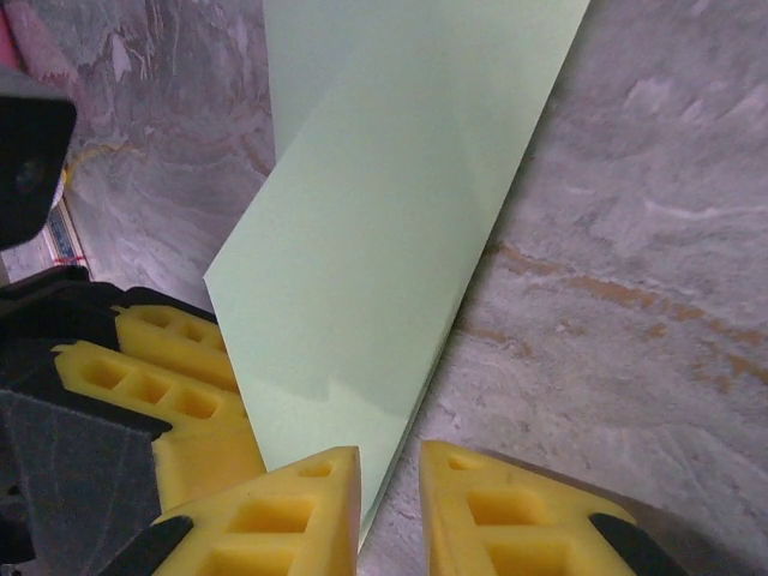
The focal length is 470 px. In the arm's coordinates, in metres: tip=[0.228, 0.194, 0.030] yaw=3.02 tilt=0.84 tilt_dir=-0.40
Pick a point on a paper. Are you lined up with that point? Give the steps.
Paper: at (337, 281)
Where the gripper would land if lowered straight down: (445, 434)
Gap right in the image ≈ -0.020 m
Gap up in the image ≈ 0.034 m
Image right, in the arm's axes = (cos(yaw), sin(yaw)) = (cos(3.02), sin(3.02)) = (-0.993, 0.121)
Image up, in the arm's axes = (-sin(yaw), cos(yaw)) = (-0.121, -0.993)
Move = gap right · image right + gap up · image up = -0.020 · (-0.993, 0.121) + 0.034 · (-0.121, -0.993) = (0.016, -0.036) m
Target = tip + move = (0.228, 0.194) + (0.016, -0.036) = (0.244, 0.158) m
Distance to move = √(0.016² + (-0.036)²) = 0.039 m
Lined up (within 0.02 m)? 0.039 ≥ 0.02, so no
